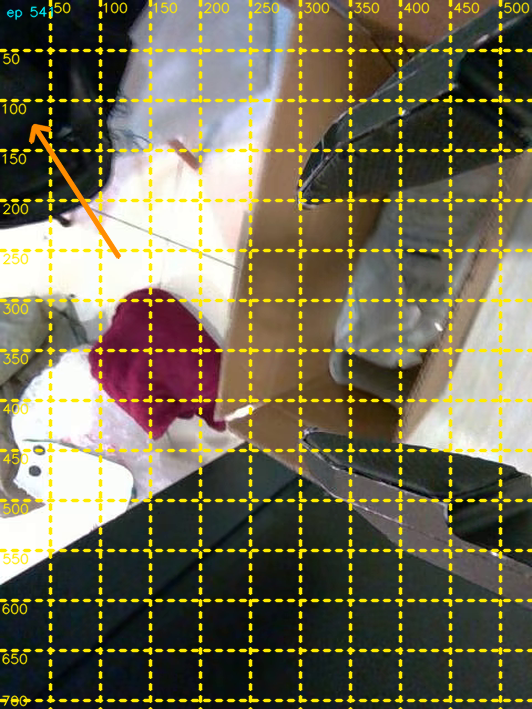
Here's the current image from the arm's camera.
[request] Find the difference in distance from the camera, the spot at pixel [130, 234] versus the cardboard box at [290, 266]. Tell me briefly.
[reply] by 0.554 metres
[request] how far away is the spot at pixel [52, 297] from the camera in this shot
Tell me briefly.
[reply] That's 1.256 metres.
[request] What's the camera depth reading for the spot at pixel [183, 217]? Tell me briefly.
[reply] Looks like 0.979 metres.
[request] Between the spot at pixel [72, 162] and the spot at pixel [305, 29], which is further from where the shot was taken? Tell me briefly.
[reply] The spot at pixel [72, 162] is farther.
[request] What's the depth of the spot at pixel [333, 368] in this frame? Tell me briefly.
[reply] Roughly 0.691 metres from the viewpoint.
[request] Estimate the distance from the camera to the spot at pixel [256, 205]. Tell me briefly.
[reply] I'd estimate 0.428 metres.
